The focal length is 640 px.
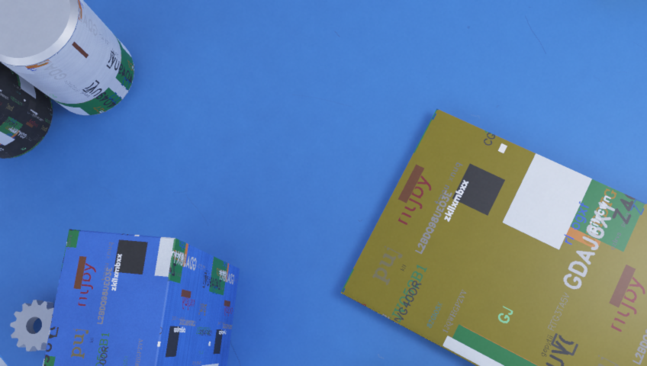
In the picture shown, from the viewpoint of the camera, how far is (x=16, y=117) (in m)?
0.503

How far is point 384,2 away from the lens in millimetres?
548

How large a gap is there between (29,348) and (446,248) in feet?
1.087

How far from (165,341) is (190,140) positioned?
0.223 meters

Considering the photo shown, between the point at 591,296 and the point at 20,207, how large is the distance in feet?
1.504

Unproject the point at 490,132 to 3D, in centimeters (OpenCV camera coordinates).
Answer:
(13.3, -4.1, 51.1)

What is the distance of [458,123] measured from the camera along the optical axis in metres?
0.504

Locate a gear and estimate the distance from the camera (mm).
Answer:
(27, 324), 504 mm

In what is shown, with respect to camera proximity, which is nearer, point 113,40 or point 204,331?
point 204,331

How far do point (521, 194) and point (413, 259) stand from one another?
9.6 cm

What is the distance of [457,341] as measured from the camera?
0.465 meters

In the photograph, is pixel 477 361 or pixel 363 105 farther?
pixel 363 105

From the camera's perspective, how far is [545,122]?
0.508 meters

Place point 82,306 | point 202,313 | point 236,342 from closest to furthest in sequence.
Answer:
point 82,306, point 202,313, point 236,342

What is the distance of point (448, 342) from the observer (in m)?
0.465

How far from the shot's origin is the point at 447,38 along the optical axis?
0.534 meters

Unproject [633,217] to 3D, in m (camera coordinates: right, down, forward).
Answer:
(0.229, 0.026, 0.473)

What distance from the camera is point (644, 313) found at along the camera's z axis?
45.6 centimetres
